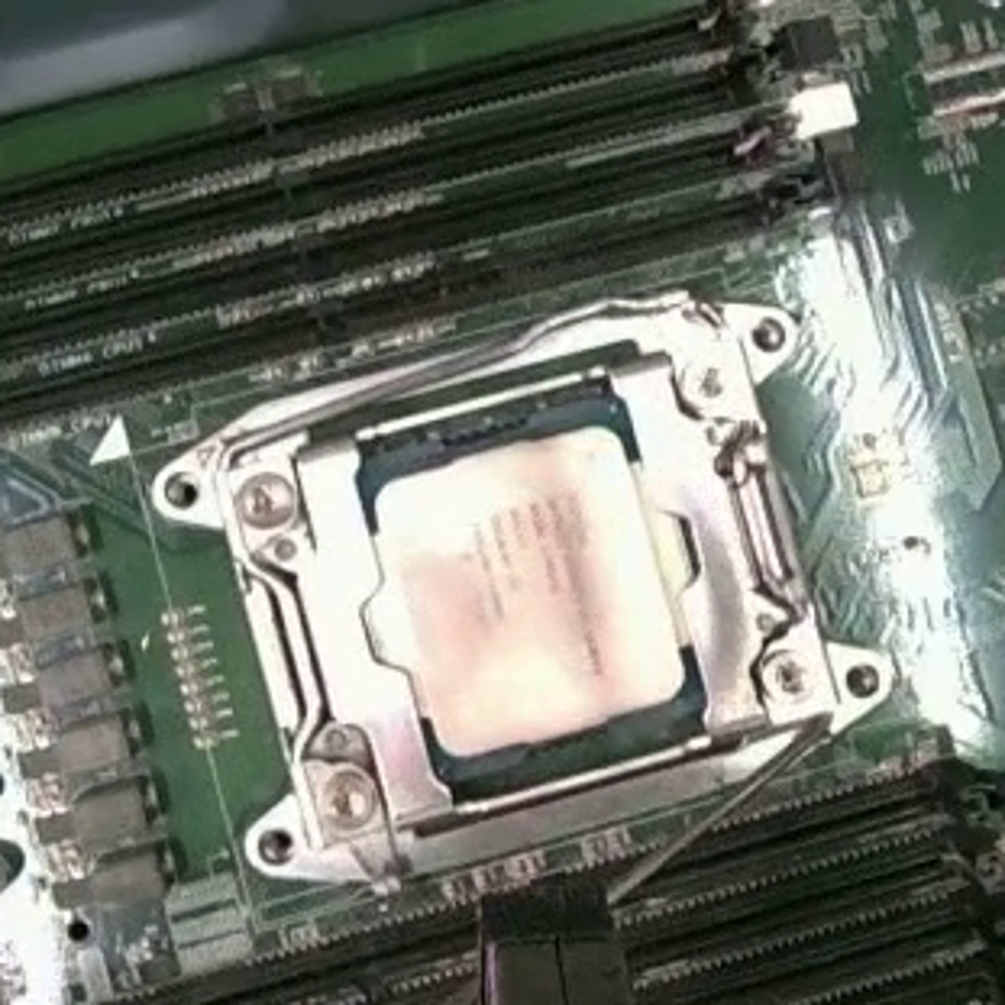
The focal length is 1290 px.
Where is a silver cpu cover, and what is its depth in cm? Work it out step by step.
Location: (531, 612)
Opposite edges: (262, 663), (787, 512)
Size in pixels = √((787 - 262)² + (663 - 512)²) = 546 px
Actual size ≈ 8.3 cm
Distance from the camera = focal length · actual size / size in pixels = 1290 · 8.3 / 546 = 19.6 cm
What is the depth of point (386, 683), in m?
0.19
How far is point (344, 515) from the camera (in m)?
0.19
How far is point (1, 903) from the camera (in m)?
0.19
